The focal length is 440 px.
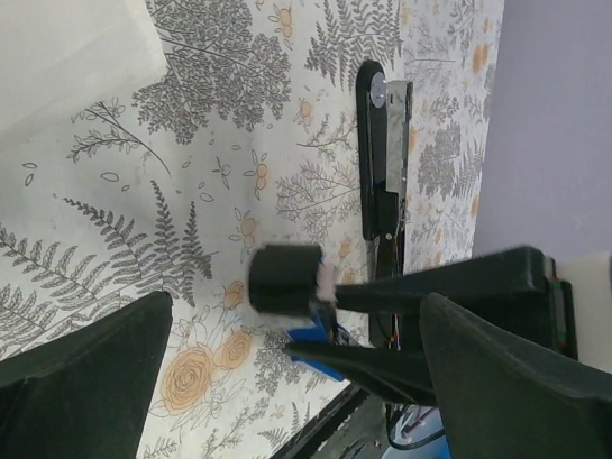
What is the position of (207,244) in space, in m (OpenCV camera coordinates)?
(-0.057, 0.008, 0.251)

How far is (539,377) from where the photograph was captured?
0.075 meters

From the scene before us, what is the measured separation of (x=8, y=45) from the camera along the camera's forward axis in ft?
0.440

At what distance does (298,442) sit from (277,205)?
223mm

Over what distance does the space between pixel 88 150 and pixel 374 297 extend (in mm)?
148

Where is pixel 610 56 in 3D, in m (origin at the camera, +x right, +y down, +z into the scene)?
(0.460, -0.261, 0.664)

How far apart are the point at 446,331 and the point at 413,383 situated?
9.2 centimetres

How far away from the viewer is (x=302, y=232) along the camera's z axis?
330 mm

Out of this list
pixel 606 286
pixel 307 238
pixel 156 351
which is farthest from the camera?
pixel 307 238

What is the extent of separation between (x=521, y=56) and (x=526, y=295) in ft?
2.216

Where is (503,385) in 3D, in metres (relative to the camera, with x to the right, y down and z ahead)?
(0.039, 0.031, 0.085)

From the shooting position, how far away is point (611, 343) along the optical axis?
0.175 m

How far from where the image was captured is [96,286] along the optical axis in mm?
198

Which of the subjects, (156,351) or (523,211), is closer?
(156,351)

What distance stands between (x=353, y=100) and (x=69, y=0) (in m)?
0.243

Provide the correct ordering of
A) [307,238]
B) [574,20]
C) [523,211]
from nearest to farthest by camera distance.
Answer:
[307,238] → [574,20] → [523,211]

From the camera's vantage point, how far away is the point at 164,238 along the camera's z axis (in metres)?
0.226

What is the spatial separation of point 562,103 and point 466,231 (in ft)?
0.841

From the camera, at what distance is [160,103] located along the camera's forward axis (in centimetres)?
21.1

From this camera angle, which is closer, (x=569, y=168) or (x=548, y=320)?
(x=548, y=320)

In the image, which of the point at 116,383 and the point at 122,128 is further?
the point at 122,128

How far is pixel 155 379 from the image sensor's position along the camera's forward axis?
132 millimetres

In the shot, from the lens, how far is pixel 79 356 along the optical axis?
0.088 m
